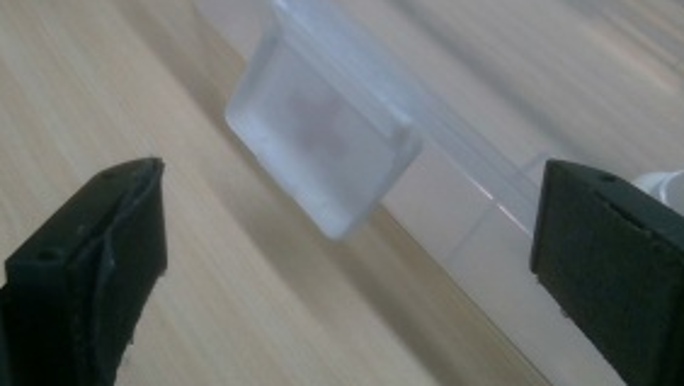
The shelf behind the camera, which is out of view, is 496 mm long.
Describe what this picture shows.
Two dark gripper fingers are on either side of a translucent tab with a faint reddish cross, attached to a clear plastic container on a light wood-grain surface.
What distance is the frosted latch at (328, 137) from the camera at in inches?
7.1
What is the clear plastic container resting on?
A light wood-grain surface
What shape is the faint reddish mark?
A cross
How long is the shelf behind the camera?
The shelf behind the camera is 496 mm long.
